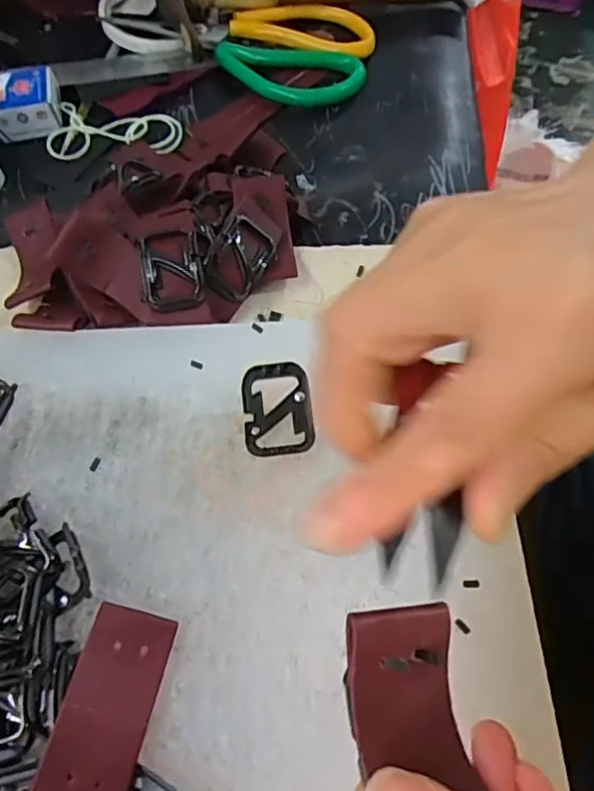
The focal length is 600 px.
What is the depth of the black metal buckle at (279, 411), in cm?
23.9
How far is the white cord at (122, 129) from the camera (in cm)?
38.8
